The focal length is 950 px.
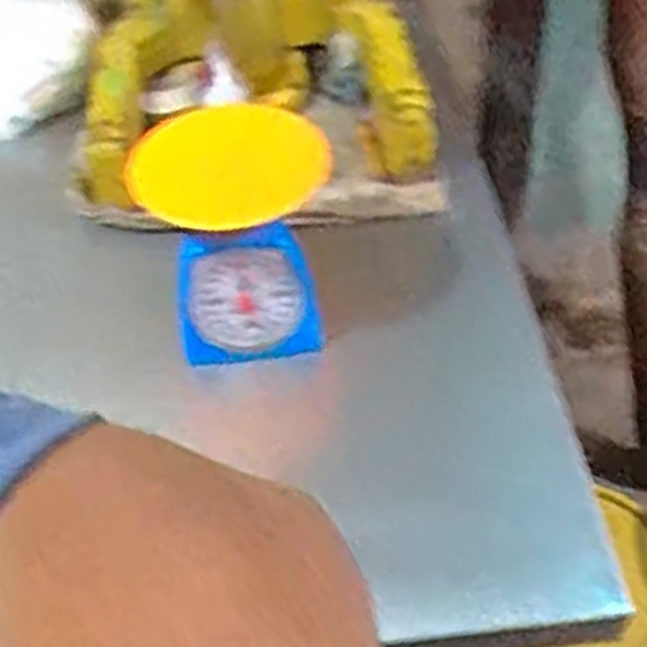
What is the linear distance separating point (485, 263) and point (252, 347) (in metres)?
0.26

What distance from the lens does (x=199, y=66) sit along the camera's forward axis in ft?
3.66

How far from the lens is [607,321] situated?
73.46 inches

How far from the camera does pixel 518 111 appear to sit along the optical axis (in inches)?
58.19

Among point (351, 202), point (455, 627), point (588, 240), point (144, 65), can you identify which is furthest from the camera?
point (588, 240)

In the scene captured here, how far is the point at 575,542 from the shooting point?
28.68 inches

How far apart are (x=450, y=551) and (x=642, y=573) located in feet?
1.82

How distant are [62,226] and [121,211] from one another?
12.2cm

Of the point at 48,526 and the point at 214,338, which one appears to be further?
the point at 214,338

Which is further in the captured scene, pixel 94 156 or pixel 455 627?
pixel 94 156

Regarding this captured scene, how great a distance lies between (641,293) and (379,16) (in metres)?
0.66

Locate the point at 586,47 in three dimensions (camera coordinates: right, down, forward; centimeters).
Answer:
(36.0, -37.3, 135.1)

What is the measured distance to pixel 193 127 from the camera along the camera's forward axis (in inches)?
34.02

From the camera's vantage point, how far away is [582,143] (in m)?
1.49

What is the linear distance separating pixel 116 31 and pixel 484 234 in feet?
1.65

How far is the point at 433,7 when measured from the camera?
1.33 meters

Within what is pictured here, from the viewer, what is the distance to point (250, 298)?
83.5cm

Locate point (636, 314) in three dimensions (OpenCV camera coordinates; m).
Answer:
(0.486, -0.011, 1.483)

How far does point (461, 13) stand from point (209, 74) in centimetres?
42.8

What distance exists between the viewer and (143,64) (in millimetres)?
1107

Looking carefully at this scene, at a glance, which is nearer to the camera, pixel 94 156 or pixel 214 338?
pixel 214 338

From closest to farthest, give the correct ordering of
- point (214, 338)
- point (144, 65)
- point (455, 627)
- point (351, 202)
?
1. point (455, 627)
2. point (214, 338)
3. point (351, 202)
4. point (144, 65)

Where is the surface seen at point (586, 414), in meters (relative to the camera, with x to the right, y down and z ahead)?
(0.493, 0.173, 1.769)
